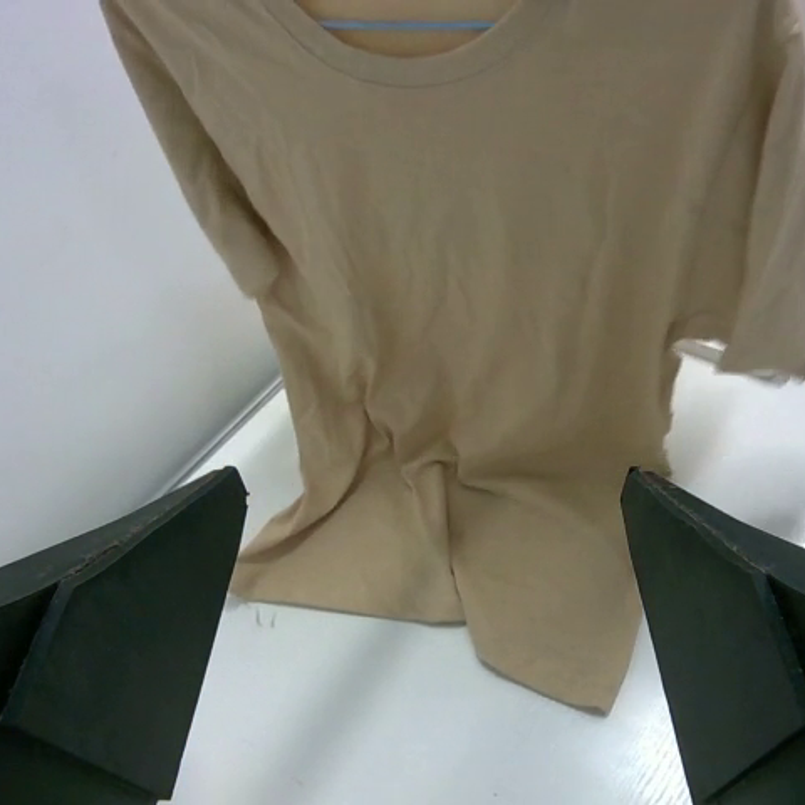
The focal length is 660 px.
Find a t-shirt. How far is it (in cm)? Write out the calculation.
Pixel: (478, 235)
Opposite edges: (474, 39), (474, 648)
Size in pixels = 648 − 39 = 609 px
True size ≈ 43.2 cm
Depth = focal length × true size ÷ size in pixels = 660 × 43.2 ÷ 609 = 46.8 cm
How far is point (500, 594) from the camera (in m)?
0.55
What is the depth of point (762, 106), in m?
0.36
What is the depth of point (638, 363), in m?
0.50
